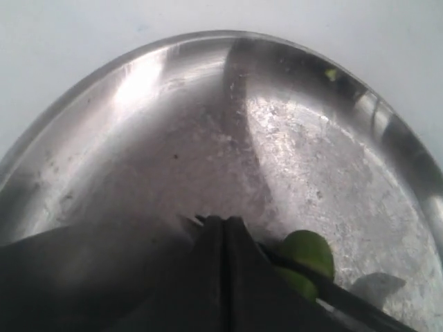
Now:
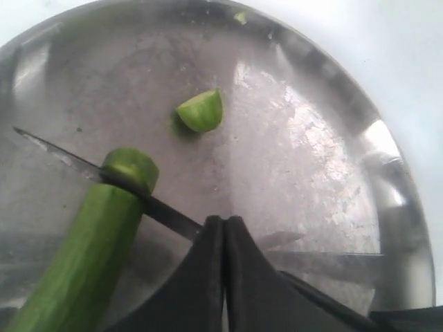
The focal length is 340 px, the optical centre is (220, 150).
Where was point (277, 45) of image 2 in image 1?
[359, 107]
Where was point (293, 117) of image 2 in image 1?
[370, 182]
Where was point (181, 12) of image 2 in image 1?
[278, 59]
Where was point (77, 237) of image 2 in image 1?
hidden
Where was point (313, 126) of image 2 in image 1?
[389, 195]
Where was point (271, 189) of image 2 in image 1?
[354, 258]
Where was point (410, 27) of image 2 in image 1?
out of view
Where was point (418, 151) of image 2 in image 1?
out of view
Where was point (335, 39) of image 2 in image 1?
[400, 112]
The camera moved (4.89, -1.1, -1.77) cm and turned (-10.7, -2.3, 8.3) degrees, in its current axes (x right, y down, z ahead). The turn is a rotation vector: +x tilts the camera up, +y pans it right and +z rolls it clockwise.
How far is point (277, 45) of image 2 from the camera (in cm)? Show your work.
Match in image 1: (359, 107)
Lens distortion: small
Corrected for the turn = (359, 107) rotated by (10.7, 2.3, -8.3) degrees = (369, 16)
Shift in x = 369 - 277 = 92 px
Pixels from centre = 369 - 220 = 149 px
Depth = (focal length · move right - pixels from centre · move ahead) / shift = (340 · 4.89 - 149 · (-1.77)) / 92 = (1662.6 - (-263.73)) / 92 = 1926.33 / 92 = 20.9 cm
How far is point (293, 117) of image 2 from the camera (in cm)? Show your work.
Match in image 1: (370, 182)
Lens distortion: small
Corrected for the turn = (370, 182) rotated by (10.7, 2.3, -8.3) degrees = (386, 95)
Shift in x = 386 - 293 = 93 px
Pixels from centre = 386 - 220 = 166 px
Depth = (focal length · move right - pixels from centre · move ahead) / shift = (340 · 4.89 - 166 · (-1.77)) / 93 = (1662.6 - (-293.82)) / 93 = 1956.42 / 93 = 21.0 cm
